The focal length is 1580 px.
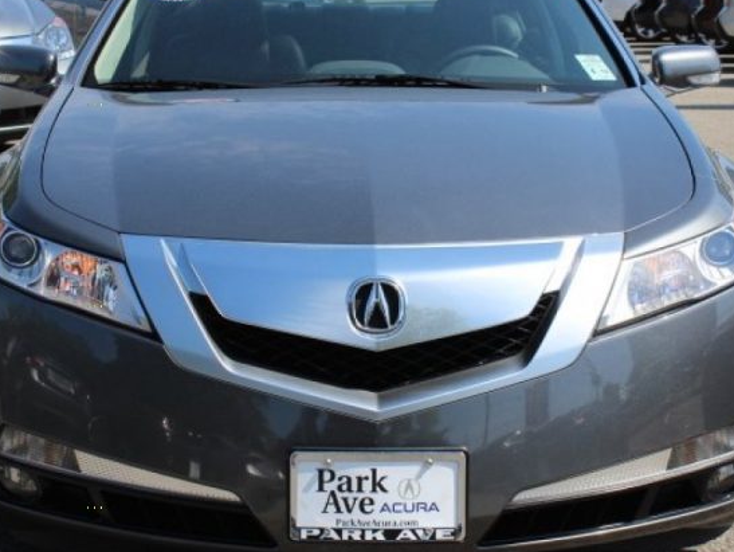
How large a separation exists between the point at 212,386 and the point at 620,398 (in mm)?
793

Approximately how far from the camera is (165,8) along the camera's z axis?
185 inches

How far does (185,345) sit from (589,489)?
84 cm

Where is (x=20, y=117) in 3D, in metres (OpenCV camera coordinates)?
(-2.12, -0.97, 9.68)

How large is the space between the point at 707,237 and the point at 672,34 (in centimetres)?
1934

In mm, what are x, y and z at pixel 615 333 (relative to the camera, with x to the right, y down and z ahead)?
(486, 113, 3109)

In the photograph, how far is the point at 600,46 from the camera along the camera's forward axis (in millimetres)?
4576

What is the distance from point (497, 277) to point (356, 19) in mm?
1762

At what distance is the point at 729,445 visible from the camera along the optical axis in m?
3.28

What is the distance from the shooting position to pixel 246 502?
10.1 ft

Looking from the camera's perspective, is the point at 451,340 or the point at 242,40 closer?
the point at 451,340

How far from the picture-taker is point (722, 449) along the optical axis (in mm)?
3269

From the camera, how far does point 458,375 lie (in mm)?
3052

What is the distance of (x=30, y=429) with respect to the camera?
319 cm

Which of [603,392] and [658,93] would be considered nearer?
[603,392]

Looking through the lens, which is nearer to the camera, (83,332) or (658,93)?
(83,332)

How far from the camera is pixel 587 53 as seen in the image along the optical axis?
4.55 m

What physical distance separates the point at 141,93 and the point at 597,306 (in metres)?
1.67

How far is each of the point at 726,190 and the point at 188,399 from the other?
1.39 meters

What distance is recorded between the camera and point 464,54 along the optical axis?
4.55 m

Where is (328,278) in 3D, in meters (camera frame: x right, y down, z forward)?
(-0.08, 0.01, 3.08)
